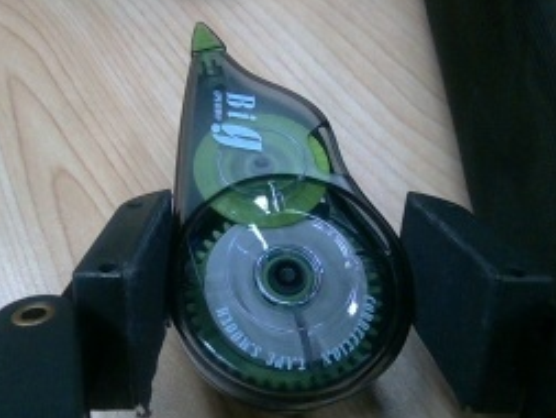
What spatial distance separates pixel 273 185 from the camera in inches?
3.71

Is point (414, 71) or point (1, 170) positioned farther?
point (414, 71)

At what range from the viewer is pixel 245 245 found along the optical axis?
90 millimetres

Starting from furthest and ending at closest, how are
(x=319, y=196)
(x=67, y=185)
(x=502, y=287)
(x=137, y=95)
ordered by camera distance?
(x=137, y=95) → (x=67, y=185) → (x=319, y=196) → (x=502, y=287)

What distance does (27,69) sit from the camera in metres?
0.170

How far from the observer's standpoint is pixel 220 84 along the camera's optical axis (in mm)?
113

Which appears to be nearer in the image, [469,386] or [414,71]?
[469,386]

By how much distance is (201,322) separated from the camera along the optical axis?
0.086 m

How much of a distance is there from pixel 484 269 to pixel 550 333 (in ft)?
0.040

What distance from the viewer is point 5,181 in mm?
144

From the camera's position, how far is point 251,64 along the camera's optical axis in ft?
0.585

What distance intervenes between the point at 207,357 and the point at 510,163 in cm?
11.2

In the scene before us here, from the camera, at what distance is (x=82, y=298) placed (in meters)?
0.067

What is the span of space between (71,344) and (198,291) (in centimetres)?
3.1

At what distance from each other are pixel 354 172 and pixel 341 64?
0.050m

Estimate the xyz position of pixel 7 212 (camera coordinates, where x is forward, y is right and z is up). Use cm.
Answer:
(13.8, -8.2, -0.1)

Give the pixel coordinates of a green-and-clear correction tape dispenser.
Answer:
[273, 265]

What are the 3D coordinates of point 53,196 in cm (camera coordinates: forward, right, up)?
(14.2, -6.9, 0.4)
